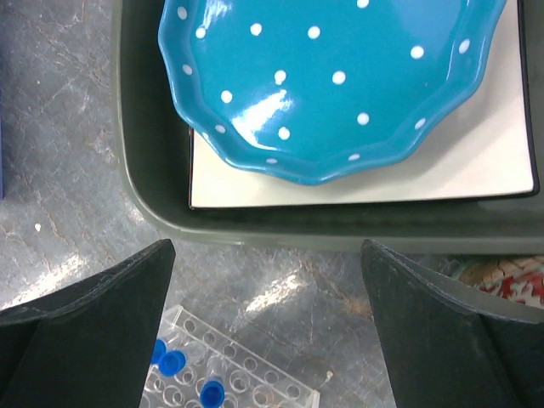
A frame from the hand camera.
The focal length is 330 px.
Q1. Is the plate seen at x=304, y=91 positioned less than 20 centimeters from the arm's fingertips? Format: JSON
A1. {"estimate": true}

